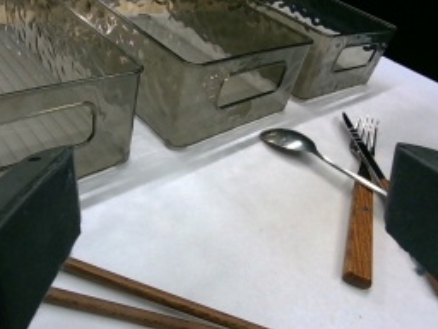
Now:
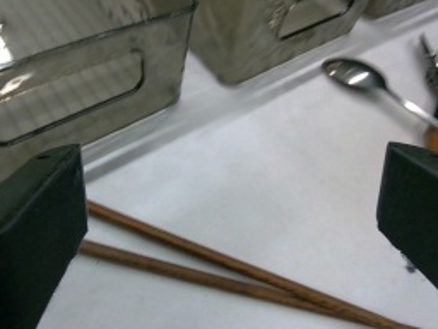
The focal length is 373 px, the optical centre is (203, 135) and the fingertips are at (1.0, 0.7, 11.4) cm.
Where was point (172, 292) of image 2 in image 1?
out of view
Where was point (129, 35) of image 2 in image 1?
[82, 87]
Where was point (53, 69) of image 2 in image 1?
[12, 111]
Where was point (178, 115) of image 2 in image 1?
[127, 172]
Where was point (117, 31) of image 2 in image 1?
[71, 83]
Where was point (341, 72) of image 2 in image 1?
[277, 140]
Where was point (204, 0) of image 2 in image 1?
[152, 74]
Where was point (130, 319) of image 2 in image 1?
out of view
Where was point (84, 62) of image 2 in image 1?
[41, 108]
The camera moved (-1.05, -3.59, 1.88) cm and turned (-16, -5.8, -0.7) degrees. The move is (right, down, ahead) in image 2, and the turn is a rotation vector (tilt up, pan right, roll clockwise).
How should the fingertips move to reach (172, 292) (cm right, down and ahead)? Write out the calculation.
Same point in image 1: out of view, so can't triangulate
Estimated depth ≈ 18.1 cm
Right of the camera = (x - centre x) · depth / focal length = (172 - 203) · 18.1 / 373 = -1.5 cm
Down from the camera = (y - centre y) · depth / focal length = (292 - 135) · 18.1 / 373 = 7.6 cm
From the fingertips = (right, down, depth) - fingertips = (-1.5, 7.6, 18.1) - (1.0, 0.7, 11.4) = (-2.5, 6.9, 6.7) cm
If I closed now, would that point be between the fingertips? no
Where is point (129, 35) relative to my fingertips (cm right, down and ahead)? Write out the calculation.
Same point in image 1: (82, 87)
Lens distortion: small
Corrected for the turn = (82, 87) rotated by (16, 5.8, 0.7) degrees = (116, -24)
Parallax in y = -24 - 35 = -59 px
Pixels from centre = -24 - 135 = -159 px
Depth = (focal length · move down - pixels from centre · move ahead) / parallax = (373 · (-3.59) - (-159) · 1.88) / (-59) = (-1339.07 - (-298.92)) / (-59) = -1040.15 / (-59) = 17.6 cm
Right of the camera = (x - centre x) · depth / focal length = (129 - 203) · 17.6 / 373 = -3.5 cm
Down from the camera = (y - centre y) · depth / focal length = (35 - 135) · 17.6 / 373 = -4.7 cm
From the fingertips = (right, down, depth) - fingertips = (-3.5, -4.7, 17.6) - (1.0, 0.7, 11.4) = (-4.5, -5.4, 6.2) cm
If I closed now, would that point be between the fingertips? no
